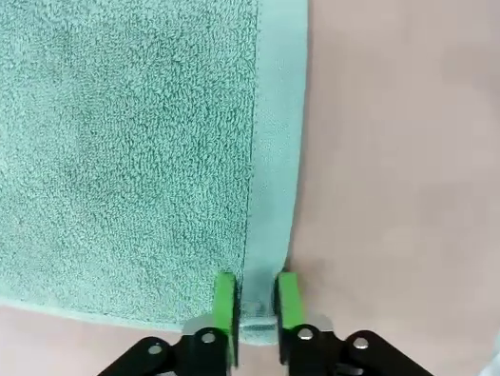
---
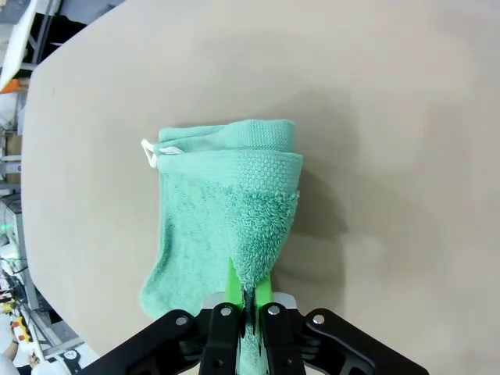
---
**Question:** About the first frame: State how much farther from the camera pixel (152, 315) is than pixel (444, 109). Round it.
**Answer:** 3 centimeters

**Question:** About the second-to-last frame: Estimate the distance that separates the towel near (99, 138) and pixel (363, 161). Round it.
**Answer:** 11 centimeters

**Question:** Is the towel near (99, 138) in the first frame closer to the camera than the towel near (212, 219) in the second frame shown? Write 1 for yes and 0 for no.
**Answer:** 1

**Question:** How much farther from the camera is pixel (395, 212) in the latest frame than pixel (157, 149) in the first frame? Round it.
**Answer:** 3 centimeters

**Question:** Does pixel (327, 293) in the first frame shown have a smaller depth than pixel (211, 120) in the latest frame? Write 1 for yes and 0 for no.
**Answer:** 1

